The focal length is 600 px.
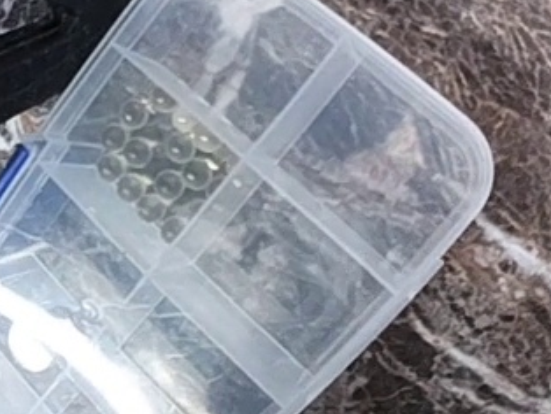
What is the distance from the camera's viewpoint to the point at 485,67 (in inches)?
4.04

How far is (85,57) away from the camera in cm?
10.0

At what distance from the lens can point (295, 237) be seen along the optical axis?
111mm

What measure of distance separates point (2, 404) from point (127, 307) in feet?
0.144

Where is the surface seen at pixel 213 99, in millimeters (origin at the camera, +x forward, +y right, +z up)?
(114, -12, 21)

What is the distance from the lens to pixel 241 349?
0.114 meters

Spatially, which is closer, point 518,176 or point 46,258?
point 518,176

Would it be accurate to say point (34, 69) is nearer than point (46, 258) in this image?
Yes

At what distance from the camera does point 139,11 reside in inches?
4.07

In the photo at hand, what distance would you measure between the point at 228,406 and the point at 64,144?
64mm

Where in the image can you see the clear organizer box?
[190,269]

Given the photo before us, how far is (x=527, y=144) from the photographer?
10.1 centimetres

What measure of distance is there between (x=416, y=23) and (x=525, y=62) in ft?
0.070

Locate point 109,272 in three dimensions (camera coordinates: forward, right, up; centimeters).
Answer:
(12.0, -3.4, -1.4)

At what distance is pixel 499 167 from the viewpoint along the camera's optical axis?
0.336ft

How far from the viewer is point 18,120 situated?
0.125 metres
